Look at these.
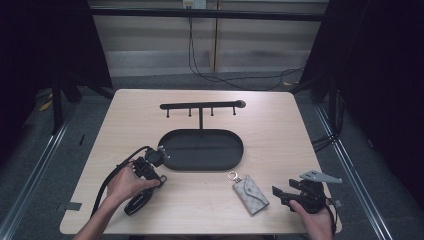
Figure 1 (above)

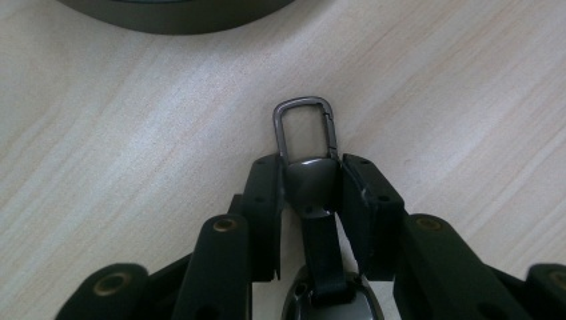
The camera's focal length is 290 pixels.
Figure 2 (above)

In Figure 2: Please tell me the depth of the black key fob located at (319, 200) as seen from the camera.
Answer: Along the camera's viewing axis, the black key fob located at (319, 200) is 9.0 cm out.
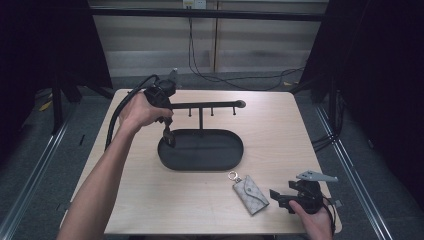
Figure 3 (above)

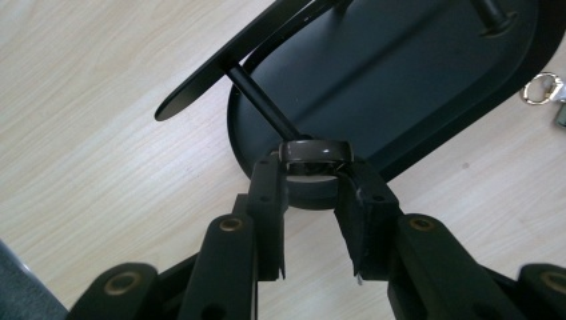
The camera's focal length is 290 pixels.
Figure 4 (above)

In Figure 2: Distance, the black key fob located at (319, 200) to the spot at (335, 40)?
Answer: The segment joining the black key fob located at (319, 200) and the spot at (335, 40) has a length of 5.9 cm.
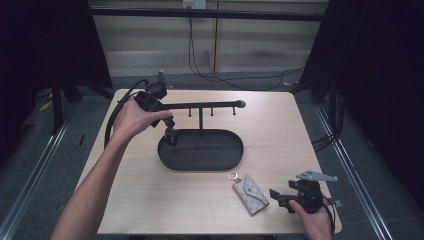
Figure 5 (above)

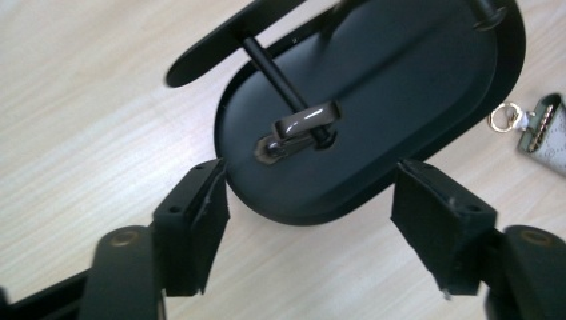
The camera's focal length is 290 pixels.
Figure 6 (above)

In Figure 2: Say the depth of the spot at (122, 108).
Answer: The spot at (122, 108) lies at roughly 10.1 cm from the camera.
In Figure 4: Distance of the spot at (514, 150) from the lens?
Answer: Looking through the camera, the spot at (514, 150) is about 27.0 cm away.
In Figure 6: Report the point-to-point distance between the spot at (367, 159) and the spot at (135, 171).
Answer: The real-world distance between the spot at (367, 159) and the spot at (135, 171) is approximately 21.0 cm.
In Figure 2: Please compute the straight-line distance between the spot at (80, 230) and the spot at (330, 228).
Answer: The real-world distance between the spot at (80, 230) and the spot at (330, 228) is approximately 9.1 cm.
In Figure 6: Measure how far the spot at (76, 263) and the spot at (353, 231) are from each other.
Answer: Measured in 3D, the distance from the spot at (76, 263) to the spot at (353, 231) is 24.9 cm.
